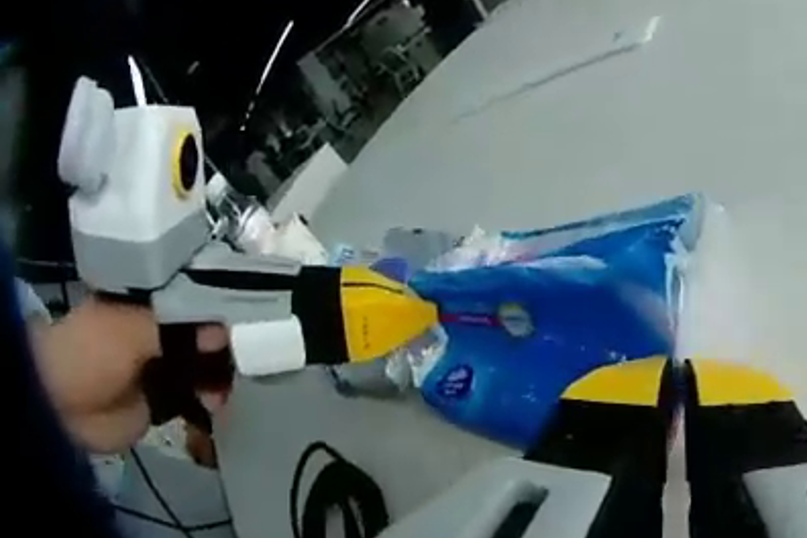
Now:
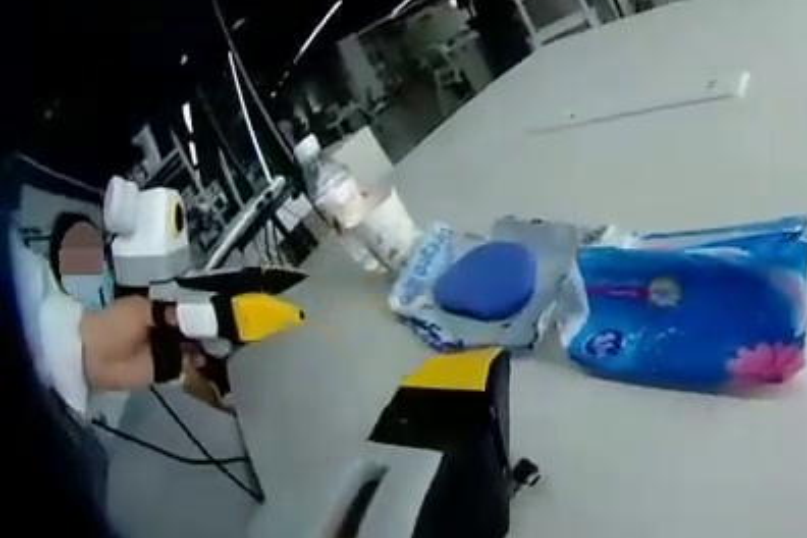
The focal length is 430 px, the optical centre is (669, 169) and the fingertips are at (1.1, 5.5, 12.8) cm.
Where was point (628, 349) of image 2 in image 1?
[478, 389]
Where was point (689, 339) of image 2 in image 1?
[543, 371]
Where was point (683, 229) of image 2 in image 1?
[564, 221]
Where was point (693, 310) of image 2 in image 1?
[548, 337]
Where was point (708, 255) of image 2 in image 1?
[552, 270]
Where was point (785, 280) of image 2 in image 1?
[636, 297]
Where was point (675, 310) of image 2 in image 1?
[530, 339]
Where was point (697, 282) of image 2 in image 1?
[545, 304]
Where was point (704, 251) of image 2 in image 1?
[552, 263]
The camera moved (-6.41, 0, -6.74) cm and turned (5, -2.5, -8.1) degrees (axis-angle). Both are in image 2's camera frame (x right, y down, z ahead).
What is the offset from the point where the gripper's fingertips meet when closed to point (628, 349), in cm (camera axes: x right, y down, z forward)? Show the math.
In image 1: (478, 389)
Lens distortion: too large to triangulate
Depth: about 20.8 cm
Right of the camera: about -2.1 cm
Down from the camera: about 9.3 cm
Offset = (right, down, depth) - fingertips = (-2.1, 9.3, 20.8) - (1.1, 5.5, 12.8) = (-3.2, 3.8, 8.0) cm
If I closed now, would that point be between the fingertips? no
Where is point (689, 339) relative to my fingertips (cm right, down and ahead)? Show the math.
In image 1: (543, 371)
Lens distortion: too large to triangulate
Depth: about 20.0 cm
Right of the camera: about 1.0 cm
Down from the camera: about 8.4 cm
Offset = (right, down, depth) - fingertips = (1.0, 8.4, 20.0) - (1.1, 5.5, 12.8) = (-0.1, 2.9, 7.2) cm
If I closed now, would that point be between the fingertips? no
